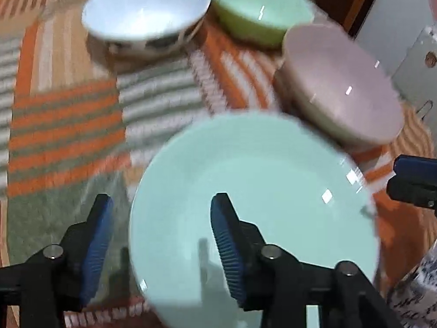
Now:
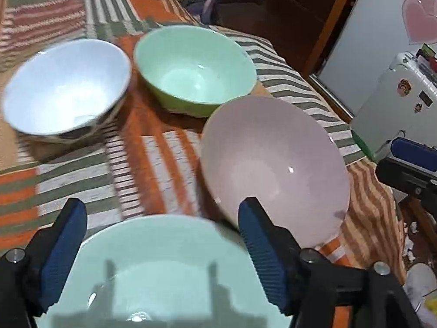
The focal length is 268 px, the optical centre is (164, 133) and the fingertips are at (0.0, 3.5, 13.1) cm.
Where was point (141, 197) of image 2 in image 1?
[228, 99]
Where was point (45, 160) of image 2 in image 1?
[123, 73]
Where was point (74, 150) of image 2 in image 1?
[153, 63]
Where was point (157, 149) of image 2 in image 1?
[236, 64]
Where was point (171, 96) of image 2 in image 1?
[246, 20]
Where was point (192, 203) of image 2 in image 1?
[274, 107]
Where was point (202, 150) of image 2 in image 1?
[277, 66]
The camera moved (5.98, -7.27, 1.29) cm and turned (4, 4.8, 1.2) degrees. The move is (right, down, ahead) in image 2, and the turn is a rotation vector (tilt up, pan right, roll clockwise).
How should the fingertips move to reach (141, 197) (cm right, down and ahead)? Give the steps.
Same point in image 1: (228, 99)
Lens distortion: small
With the camera's turn undone = (228, 99) rotated by (-4, -4.8, -1.2) degrees = (204, 117)
Disparity in y = 117 - 197 = -80 px
Pixels from centre = 117 - 133 = -16 px
Depth = (focal length · move down - pixels from centre · move ahead) / disparity = (268 · (-7.27) - (-16) · 1.29) / (-80) = (-1948.36 - (-20.64)) / (-80) = -1927.72 / (-80) = 24.1 cm
Right of the camera ≈ -2.2 cm
Down from the camera ≈ 5.9 cm
Offset = (right, down, depth) - fingertips = (-2.2, 5.9, 24.1) - (0.0, 3.5, 13.1) = (-2.2, 2.4, 11.0) cm
Would closing now pinch that exact spot? no
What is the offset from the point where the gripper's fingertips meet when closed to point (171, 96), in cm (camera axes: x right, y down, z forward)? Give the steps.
Same point in image 1: (246, 20)
Lens distortion: too large to triangulate
Depth ≈ 26.5 cm
Right of the camera = (x - centre x) · depth / focal length = (171 - 164) · 26.5 / 268 = 0.7 cm
Down from the camera = (y - centre y) · depth / focal length = (96 - 133) · 26.5 / 268 = -3.7 cm
Offset = (right, down, depth) - fingertips = (0.7, -3.7, 26.5) - (0.0, 3.5, 13.1) = (0.7, -7.2, 13.4) cm
Would closing now pinch that exact spot? no
